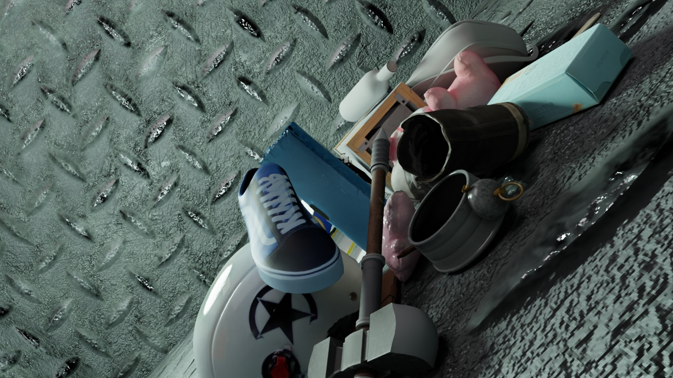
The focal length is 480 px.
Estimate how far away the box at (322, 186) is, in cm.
71.6
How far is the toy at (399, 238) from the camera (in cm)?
57.0
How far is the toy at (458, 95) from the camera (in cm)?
73.8
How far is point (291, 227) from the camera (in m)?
0.506
